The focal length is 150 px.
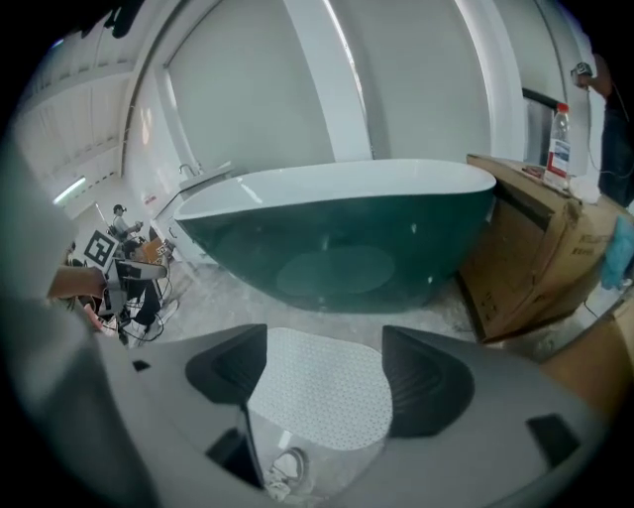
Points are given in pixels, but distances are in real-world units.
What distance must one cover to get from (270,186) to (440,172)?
930mm

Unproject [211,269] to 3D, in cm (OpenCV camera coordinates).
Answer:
(-118.6, 17.6, 139.4)

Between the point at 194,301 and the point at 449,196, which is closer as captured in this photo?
the point at 449,196

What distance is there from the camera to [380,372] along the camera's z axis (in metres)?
0.422

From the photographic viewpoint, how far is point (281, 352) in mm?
570

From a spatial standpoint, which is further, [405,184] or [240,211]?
[405,184]

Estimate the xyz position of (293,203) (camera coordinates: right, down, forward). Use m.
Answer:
(-0.055, -0.097, 0.284)

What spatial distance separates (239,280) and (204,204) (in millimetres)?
634

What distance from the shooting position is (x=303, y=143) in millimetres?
905

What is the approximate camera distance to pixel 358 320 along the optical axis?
612 millimetres

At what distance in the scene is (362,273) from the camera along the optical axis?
1.317ft

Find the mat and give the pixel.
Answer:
[318,397]

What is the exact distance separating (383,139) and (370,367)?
1181mm

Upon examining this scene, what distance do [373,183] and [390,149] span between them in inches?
14.14

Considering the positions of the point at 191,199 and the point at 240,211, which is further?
the point at 191,199

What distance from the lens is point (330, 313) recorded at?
0.678m

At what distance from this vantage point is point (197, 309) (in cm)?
94.3

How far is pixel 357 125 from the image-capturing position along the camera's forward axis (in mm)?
646
